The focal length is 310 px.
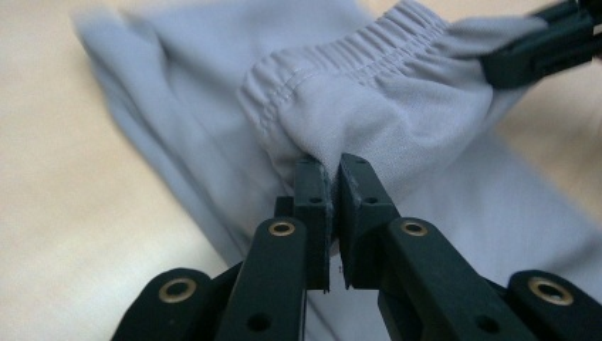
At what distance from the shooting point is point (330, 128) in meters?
0.102

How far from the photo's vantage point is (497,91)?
0.147 meters

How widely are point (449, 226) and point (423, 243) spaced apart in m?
0.120

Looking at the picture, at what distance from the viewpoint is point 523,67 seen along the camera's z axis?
133 mm

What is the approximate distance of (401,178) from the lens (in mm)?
108

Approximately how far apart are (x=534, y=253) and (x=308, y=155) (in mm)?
145

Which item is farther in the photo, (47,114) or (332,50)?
(47,114)

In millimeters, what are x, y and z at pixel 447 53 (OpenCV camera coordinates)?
(70, -56, 145)

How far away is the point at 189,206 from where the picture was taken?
0.529ft

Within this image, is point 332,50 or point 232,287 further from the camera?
point 332,50

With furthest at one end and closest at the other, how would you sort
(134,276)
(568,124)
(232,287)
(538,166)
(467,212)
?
(568,124) → (538,166) → (467,212) → (134,276) → (232,287)

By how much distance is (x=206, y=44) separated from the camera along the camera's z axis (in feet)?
0.650

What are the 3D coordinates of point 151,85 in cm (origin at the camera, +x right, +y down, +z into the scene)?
(-8.7, -4.9, 17.9)

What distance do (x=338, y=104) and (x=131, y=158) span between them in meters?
0.132

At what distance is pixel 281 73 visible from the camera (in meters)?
0.122

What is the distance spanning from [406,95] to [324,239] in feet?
0.268

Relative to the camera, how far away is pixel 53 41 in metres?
0.227

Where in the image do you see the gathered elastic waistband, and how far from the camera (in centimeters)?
(341, 60), 14.3 centimeters
